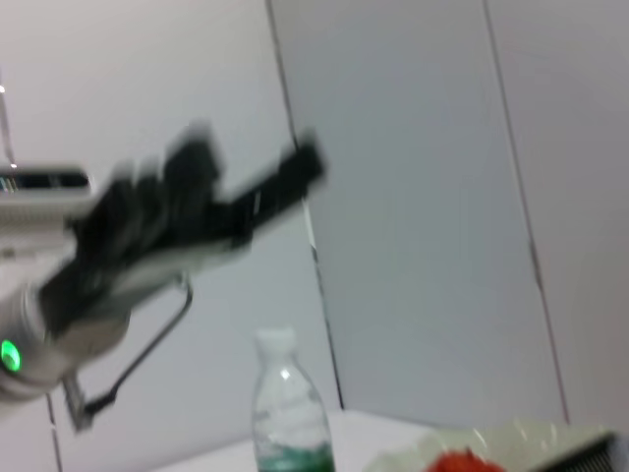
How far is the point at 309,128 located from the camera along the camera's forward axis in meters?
0.917

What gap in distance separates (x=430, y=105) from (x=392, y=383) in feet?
1.245

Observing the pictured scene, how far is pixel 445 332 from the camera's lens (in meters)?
0.730

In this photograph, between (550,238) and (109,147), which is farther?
(109,147)

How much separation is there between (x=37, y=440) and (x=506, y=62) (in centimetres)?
69.6

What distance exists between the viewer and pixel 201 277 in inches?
33.73

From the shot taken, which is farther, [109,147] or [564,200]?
[109,147]

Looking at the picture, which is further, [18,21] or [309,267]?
[309,267]

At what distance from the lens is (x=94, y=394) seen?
77.3 centimetres

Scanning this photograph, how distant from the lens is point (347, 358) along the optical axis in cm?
91.0

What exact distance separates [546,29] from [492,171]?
14.8cm

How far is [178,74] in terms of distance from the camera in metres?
0.880

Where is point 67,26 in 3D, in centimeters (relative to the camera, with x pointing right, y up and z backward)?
(-34.3, 28.6, -81.4)

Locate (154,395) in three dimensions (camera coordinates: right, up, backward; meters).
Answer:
(-0.224, -0.214, -0.806)

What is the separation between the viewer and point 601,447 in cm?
31.3

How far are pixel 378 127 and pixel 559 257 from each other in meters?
0.298

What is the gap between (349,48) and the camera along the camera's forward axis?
2.667 ft
